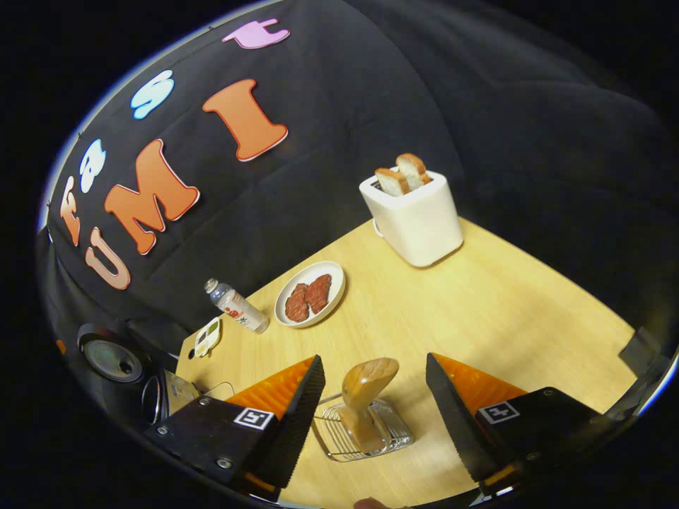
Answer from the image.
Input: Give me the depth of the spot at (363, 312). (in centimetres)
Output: 42.4
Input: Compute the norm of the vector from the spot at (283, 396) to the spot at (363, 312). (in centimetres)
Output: 34.4
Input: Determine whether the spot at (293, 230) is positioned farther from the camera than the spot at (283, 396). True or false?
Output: true
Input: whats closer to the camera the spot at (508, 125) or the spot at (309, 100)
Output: spot at (508, 125)
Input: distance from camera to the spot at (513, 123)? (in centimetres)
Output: 36.8
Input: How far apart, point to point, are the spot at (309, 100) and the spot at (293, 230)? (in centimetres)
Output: 48.9
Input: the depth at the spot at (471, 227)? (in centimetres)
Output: 42.2
